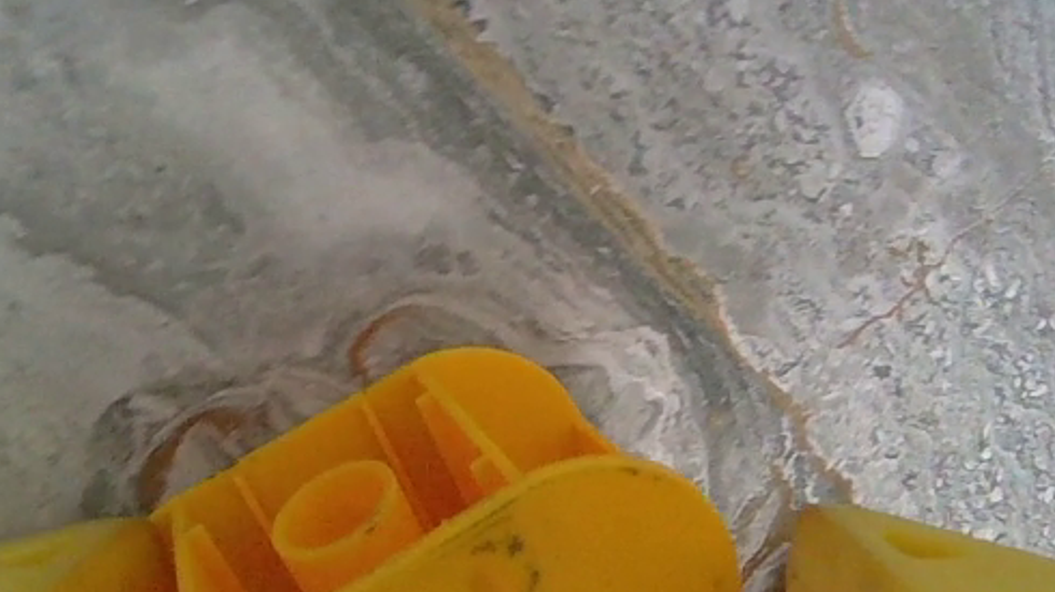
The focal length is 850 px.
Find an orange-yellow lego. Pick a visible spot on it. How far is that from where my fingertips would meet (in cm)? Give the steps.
Where the fingertips would meet: at (465, 556), depth ≈ 9.3 cm
Orange-yellow lego: at (347, 524), depth ≈ 8.2 cm
Ahead = object depth - fingertip depth = 8.2 - 9.3 = -1.1 cm
Right of the fingertips ≈ -1.2 cm
Down from the fingertips ≈ -0.7 cm
Distance = √(ahead² + right² + down²) = √((-1.1)² + (-1.2)² + (-0.7)²) = 1.8 cm
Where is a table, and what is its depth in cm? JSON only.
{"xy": [401, 44], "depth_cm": 9.2}
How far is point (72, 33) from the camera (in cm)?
8.0
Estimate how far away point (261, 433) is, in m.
0.095
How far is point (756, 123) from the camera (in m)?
0.112
